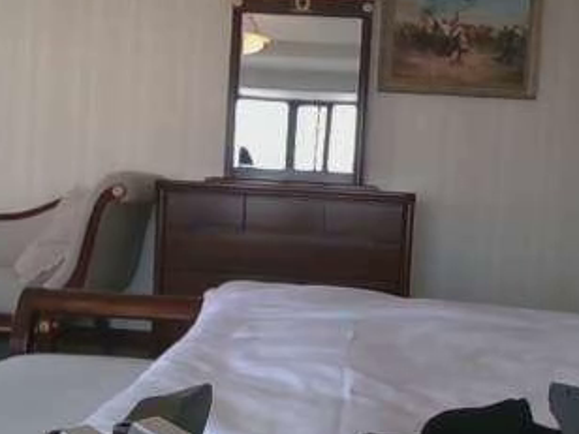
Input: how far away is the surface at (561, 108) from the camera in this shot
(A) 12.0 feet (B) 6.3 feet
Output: (A)
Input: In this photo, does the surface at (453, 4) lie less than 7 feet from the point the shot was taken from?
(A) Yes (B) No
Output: (B)
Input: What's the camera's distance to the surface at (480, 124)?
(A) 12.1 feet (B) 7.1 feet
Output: (A)
